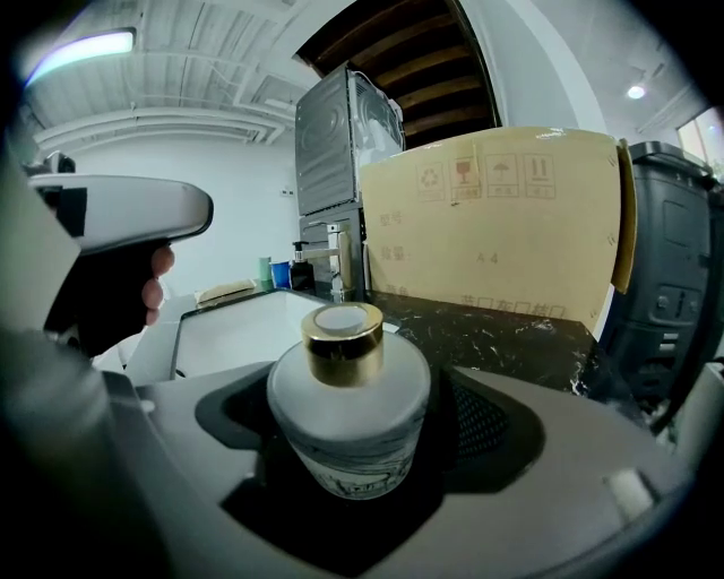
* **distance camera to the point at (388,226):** 35.7 centimetres.
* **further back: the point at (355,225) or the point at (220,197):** The point at (220,197).
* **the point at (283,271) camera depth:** 55.6 centimetres.
